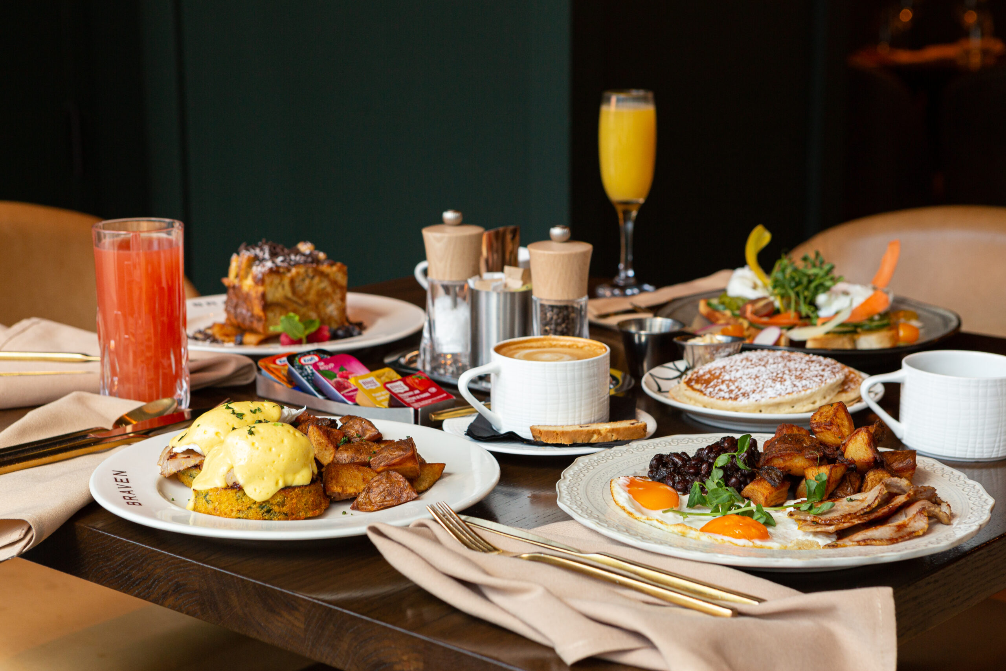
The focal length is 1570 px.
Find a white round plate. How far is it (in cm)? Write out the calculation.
Position in the image: (643, 536)
Edges: (558, 497), (981, 527)
Size in the image = √((981 − 558)² + (527 − 497)²) = 424 px
Actual size ≈ 26.1 cm
Depth = focal length × actual size ÷ size in the image = 1570 × 26.1 ÷ 424 = 96.6 cm
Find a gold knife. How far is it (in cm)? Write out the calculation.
Position in the image: (619, 565)
Edges: (459, 516), (760, 601)
Size in the image = √((760 − 459)² + (601 − 516)²) = 313 px
Actual size ≈ 17.8 cm
Depth = focal length × actual size ÷ size in the image = 1570 × 17.8 ÷ 313 = 89.3 cm
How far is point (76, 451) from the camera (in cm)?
114.2
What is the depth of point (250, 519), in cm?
98.4
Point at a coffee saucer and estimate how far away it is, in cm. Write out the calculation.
Position in the image: (535, 450)
Edges: (447, 432), (656, 432)
Size in the image = 656 − 447 = 209 px
Actual size ≈ 15.2 cm
Depth = focal length × actual size ÷ size in the image = 1570 × 15.2 ÷ 209 = 114.2 cm
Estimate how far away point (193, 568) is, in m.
0.956
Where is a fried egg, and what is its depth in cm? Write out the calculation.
Position in the image: (703, 524)
Edges: (613, 494), (832, 540)
Size in the image = √((832 − 613)² + (540 − 494)²) = 224 px
Actual size ≈ 13.7 cm
Depth = focal length × actual size ÷ size in the image = 1570 × 13.7 ÷ 224 = 96.0 cm
